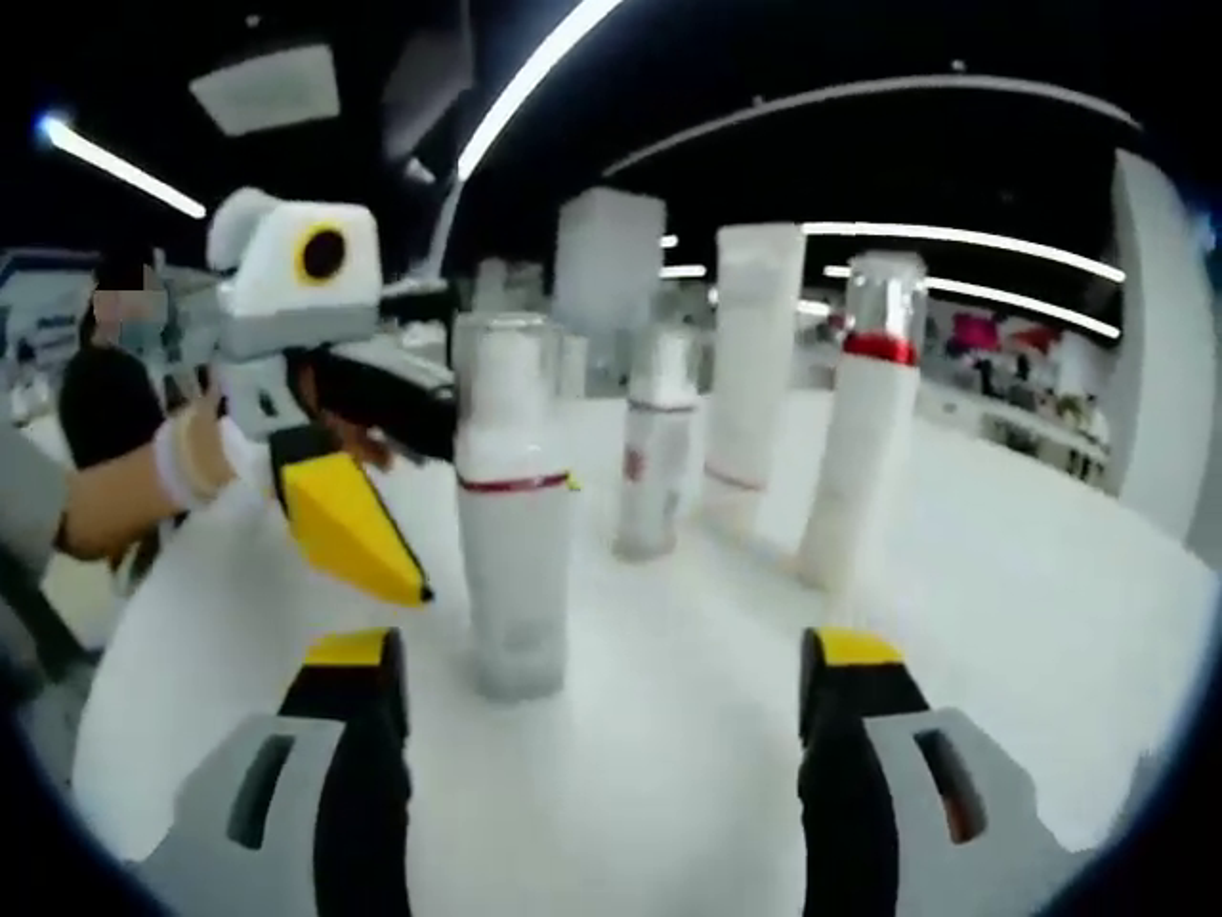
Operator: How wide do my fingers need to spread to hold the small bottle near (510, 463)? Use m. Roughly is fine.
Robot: 0.03 m
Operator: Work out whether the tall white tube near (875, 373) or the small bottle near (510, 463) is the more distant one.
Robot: the tall white tube
